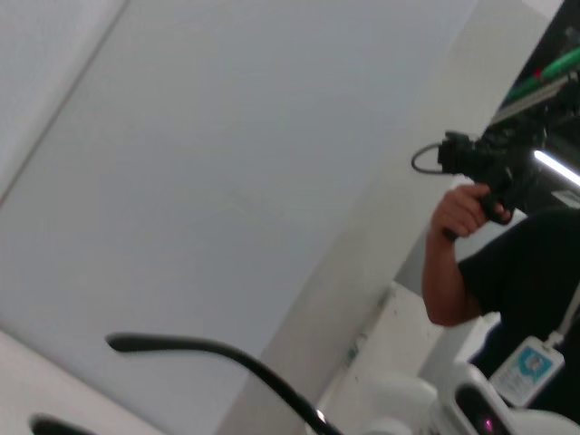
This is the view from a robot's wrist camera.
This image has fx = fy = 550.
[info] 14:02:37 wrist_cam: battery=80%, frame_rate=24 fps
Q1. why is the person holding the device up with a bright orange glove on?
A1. there's no glove, the hand is bare

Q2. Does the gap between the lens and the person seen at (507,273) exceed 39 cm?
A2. Yes.

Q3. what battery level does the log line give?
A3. the log line gives a battery level of 80%.

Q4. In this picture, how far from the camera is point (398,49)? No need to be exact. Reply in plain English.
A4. That's 69 cm.

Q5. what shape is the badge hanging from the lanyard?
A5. it's a rectangle.

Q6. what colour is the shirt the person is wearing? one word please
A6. black

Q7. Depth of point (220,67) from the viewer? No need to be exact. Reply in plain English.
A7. 67 cm or so.

